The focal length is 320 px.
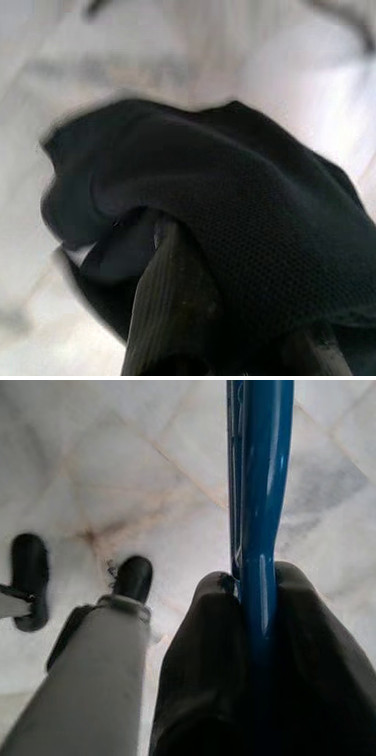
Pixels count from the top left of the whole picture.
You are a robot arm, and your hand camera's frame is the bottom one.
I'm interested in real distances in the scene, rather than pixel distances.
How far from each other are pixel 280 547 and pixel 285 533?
0.03 m

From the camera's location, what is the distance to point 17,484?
605 millimetres

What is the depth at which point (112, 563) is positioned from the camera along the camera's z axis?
0.65 meters

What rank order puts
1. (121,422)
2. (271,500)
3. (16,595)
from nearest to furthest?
(271,500)
(16,595)
(121,422)

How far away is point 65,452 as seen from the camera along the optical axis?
0.60 m

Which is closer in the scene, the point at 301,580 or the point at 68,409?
the point at 301,580

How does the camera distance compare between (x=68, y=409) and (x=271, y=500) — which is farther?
(x=68, y=409)

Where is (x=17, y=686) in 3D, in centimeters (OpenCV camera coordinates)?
(-36.3, 25.3, 68.3)

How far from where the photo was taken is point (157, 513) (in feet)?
2.08

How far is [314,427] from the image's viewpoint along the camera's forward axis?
24.61 inches

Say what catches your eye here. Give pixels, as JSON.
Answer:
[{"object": "blue hanger", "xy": [259, 473]}]

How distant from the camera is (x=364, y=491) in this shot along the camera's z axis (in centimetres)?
65.7

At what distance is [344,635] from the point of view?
0.06 metres

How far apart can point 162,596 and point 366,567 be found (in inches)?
17.74

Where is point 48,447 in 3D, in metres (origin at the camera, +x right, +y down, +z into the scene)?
(-0.262, -0.227, 0.596)

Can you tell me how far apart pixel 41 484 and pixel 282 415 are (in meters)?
0.64

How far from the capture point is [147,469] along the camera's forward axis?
2.021 ft

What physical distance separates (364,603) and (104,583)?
57.3 centimetres
